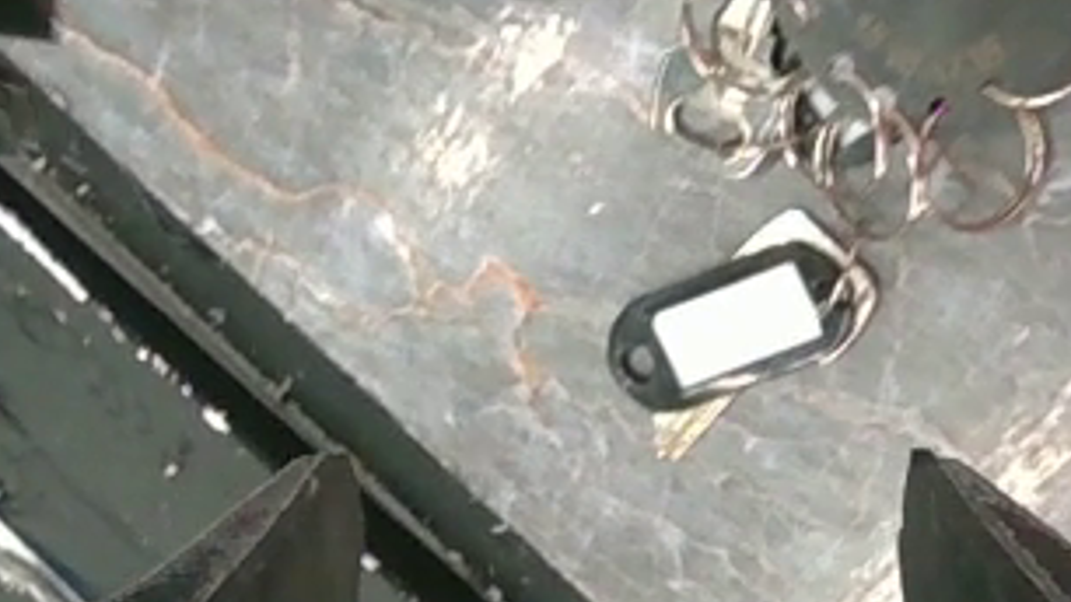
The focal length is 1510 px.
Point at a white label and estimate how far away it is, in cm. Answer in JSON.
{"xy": [722, 330], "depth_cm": 27.3}
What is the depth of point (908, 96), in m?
0.252
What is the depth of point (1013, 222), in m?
0.251
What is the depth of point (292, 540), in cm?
12.0
